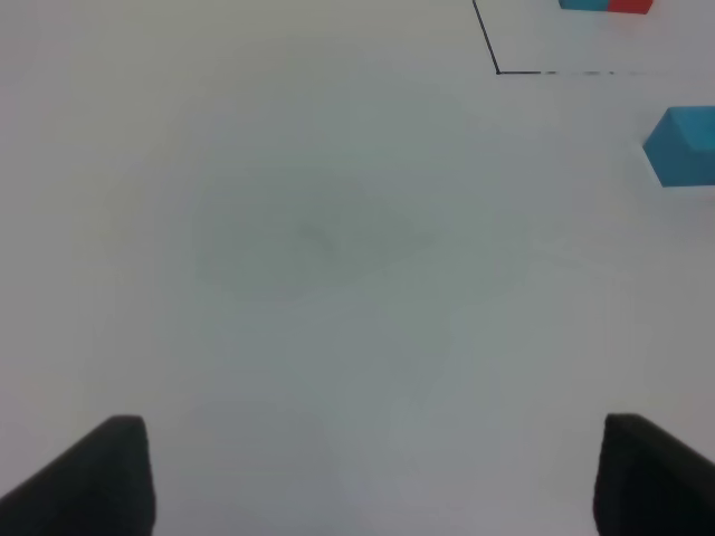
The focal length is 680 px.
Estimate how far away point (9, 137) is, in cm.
44.0
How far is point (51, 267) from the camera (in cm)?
38.5
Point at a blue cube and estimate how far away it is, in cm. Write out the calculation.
Location: (682, 145)
Edge pixels: (679, 107), (679, 185)
Apparent span = 185 − 107 = 78 px
Physical span ≈ 5.2 cm
Distance from the camera = focal length × physical span ÷ apparent span = 680 × 5.2 ÷ 78 = 45.3 cm
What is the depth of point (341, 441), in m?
0.34
